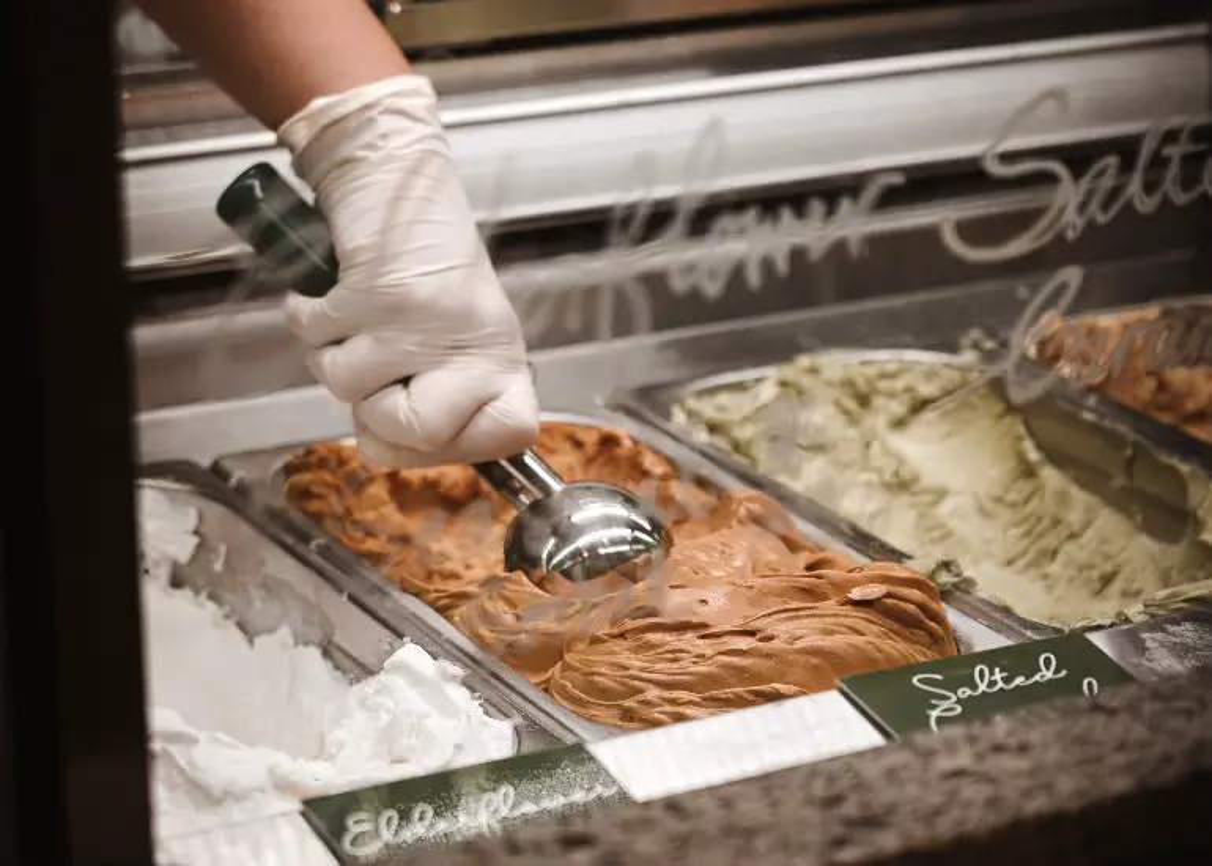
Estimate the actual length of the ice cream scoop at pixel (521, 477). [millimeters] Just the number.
207
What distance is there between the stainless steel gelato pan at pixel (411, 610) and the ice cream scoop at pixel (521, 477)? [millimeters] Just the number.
74
